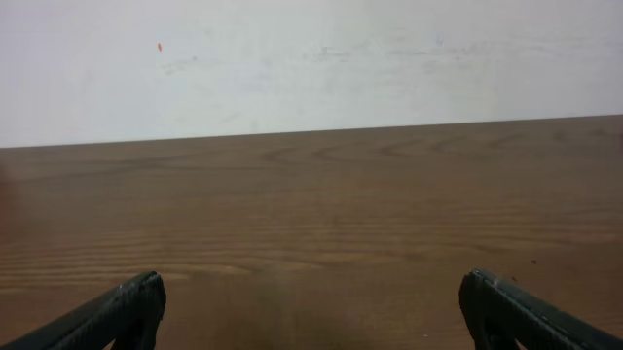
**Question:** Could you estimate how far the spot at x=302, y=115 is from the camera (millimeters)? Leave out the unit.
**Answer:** 604

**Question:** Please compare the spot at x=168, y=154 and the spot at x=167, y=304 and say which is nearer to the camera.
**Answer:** spot at x=167, y=304

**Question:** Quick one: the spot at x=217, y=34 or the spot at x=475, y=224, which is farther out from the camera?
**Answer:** spot at x=217, y=34

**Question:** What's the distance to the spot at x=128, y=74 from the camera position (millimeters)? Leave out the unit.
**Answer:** 541

